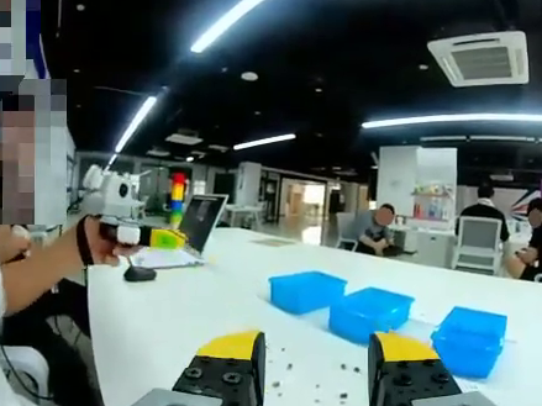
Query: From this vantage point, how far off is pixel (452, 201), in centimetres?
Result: 328.9 cm or so.
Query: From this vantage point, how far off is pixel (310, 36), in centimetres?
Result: 227.5 cm or so.
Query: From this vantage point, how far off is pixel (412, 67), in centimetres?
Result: 232.9 cm or so.
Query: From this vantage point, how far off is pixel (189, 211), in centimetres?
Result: 113.9 cm or so.
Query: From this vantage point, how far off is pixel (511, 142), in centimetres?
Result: 324.3 cm or so.
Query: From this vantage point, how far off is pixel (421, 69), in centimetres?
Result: 232.3 cm or so.
